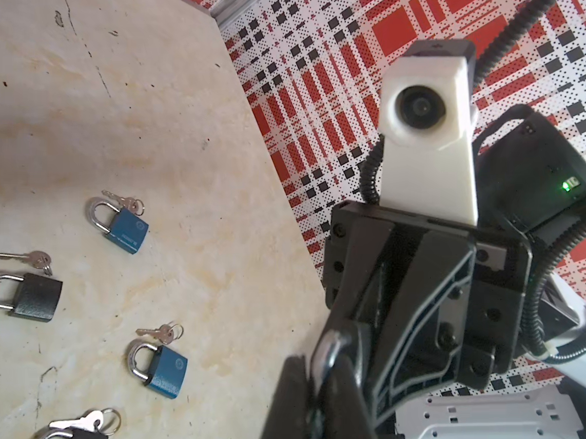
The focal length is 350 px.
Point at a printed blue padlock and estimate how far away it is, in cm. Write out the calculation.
Location: (163, 377)
Opposite edges: (129, 351), (183, 380)
Span in pixels = sqrt((183 - 129)^2 + (380 - 351)^2) = 61 px
Real span: about 6.2 cm
Distance = focal length * real span / span in pixels = 350 * 6.2 / 61 = 35.6 cm
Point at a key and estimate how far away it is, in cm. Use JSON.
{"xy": [37, 257], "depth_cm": 30.4}
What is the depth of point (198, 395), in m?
0.382
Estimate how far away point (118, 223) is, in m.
0.367
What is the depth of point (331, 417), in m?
0.071
